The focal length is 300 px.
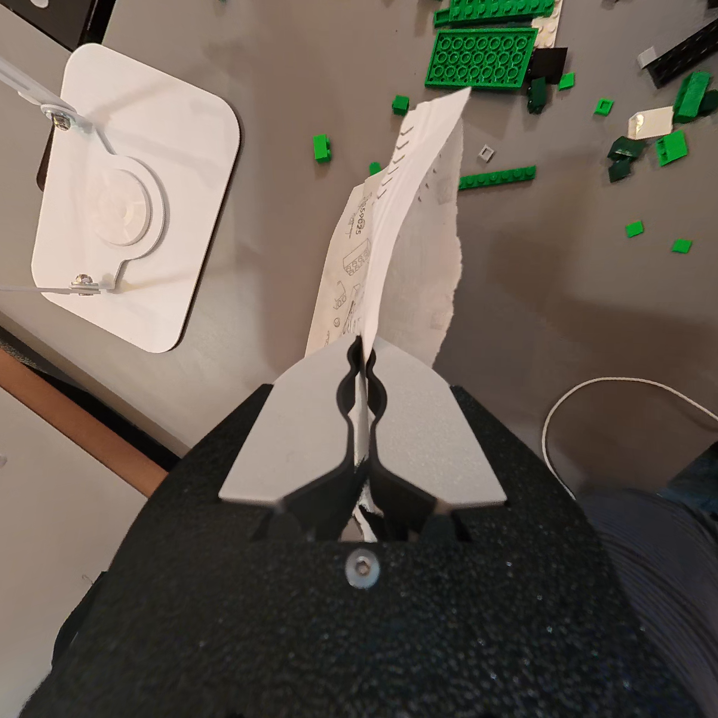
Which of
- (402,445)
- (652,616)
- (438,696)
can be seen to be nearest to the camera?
(438,696)

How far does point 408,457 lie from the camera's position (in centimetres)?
7.3

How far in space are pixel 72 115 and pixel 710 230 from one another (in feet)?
1.589

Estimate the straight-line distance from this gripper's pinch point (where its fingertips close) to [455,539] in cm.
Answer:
9.8

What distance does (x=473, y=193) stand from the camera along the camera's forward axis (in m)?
0.225

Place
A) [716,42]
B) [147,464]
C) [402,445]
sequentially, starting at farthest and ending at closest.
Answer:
1. [147,464]
2. [716,42]
3. [402,445]

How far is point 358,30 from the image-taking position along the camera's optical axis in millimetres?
218

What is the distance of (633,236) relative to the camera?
212 mm

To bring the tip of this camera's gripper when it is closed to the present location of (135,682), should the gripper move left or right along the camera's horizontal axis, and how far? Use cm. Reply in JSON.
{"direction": "left", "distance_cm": 2.9}

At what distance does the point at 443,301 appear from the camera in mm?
144

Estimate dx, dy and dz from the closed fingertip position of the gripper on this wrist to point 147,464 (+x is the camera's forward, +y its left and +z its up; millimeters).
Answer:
(145, 203, -111)

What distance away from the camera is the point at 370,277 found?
0.118 m

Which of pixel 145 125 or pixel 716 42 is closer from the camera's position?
pixel 716 42

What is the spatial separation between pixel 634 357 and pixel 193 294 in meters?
0.365

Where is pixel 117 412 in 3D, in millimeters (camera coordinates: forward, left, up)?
(315, 253, -56)

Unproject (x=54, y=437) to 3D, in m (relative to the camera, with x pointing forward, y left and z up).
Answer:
(0.271, 0.274, -0.070)

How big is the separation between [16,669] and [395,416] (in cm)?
58.4

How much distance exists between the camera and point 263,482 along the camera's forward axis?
0.067 meters

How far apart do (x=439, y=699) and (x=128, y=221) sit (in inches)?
13.69

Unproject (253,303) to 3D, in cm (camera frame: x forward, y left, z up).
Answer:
(26.9, 9.4, 4.9)

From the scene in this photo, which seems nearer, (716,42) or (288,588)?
(288,588)

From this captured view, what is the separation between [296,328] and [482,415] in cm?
20.7

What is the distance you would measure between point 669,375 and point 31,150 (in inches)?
22.52

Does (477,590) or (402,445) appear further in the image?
(402,445)

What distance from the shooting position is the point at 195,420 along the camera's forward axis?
0.300m

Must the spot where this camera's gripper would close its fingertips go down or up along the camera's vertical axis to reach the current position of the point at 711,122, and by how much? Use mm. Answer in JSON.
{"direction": "up", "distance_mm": 143}

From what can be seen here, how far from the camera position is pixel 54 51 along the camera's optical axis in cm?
25.8
